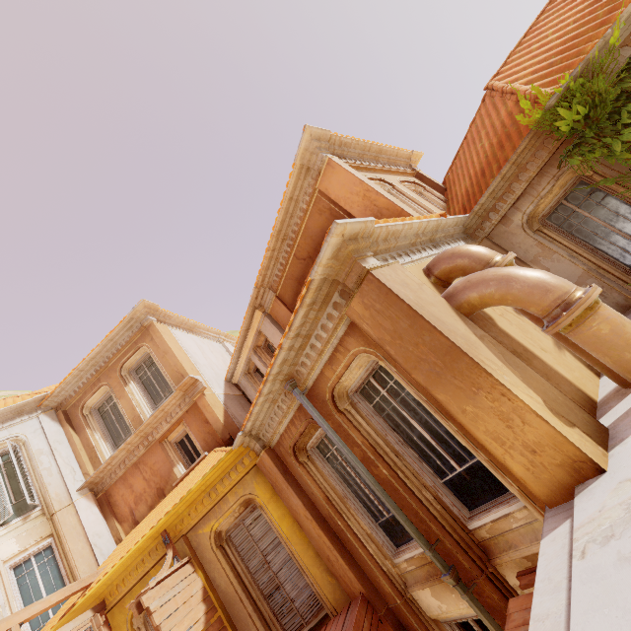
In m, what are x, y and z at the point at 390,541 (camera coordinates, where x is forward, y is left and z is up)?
(6.38, -1.53, -4.58)

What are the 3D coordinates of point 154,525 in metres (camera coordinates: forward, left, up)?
(7.73, 3.95, -5.16)

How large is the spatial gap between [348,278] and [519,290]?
2159mm

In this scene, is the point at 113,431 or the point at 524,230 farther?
the point at 113,431

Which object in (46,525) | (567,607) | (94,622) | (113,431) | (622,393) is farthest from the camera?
(113,431)

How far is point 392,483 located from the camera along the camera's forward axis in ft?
17.5

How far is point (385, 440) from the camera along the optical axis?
5.50m

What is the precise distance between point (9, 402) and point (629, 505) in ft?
58.7

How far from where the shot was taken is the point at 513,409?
3496 millimetres

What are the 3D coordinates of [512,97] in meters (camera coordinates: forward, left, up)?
(7.55, -4.71, 5.23)

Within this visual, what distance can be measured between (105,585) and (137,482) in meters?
3.61

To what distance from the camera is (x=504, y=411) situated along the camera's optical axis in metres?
3.57

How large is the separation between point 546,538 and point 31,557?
14.4 metres

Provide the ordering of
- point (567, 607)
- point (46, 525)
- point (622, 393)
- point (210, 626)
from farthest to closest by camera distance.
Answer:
point (46, 525) > point (210, 626) > point (622, 393) > point (567, 607)

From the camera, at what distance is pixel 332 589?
270 inches

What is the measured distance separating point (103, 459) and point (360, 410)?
445 inches

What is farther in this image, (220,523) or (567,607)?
(220,523)

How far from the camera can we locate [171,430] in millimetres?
11492

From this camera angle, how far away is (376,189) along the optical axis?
7309 mm

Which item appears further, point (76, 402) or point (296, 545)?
point (76, 402)

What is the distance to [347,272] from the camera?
457cm

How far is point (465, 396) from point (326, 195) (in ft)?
20.9

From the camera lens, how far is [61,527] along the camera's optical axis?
10461 mm
